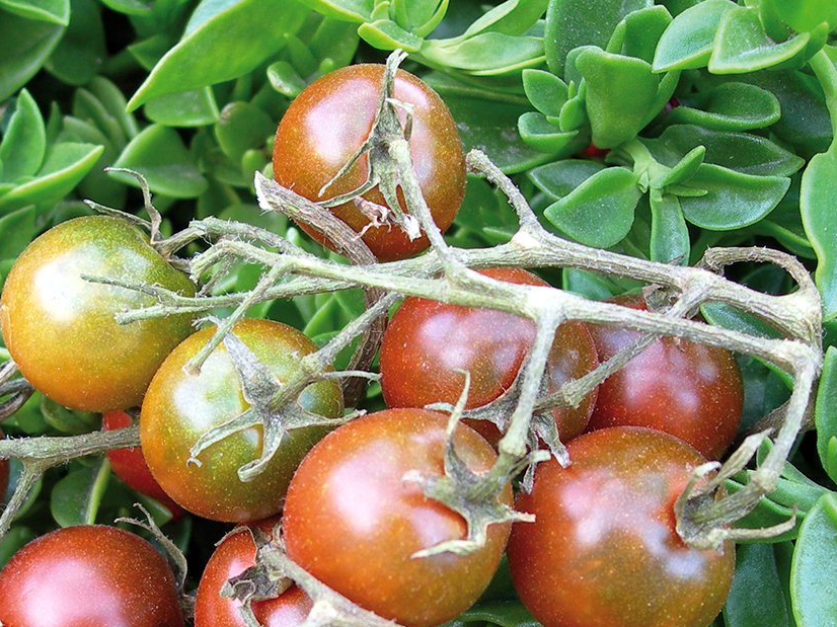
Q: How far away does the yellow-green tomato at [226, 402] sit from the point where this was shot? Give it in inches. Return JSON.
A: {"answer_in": 9.3}
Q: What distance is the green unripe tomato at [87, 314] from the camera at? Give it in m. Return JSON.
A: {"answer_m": 0.250}
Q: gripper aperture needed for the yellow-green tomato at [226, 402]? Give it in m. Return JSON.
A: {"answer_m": 0.027}
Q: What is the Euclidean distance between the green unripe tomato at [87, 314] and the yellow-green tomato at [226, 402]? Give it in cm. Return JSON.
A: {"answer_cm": 2.8}
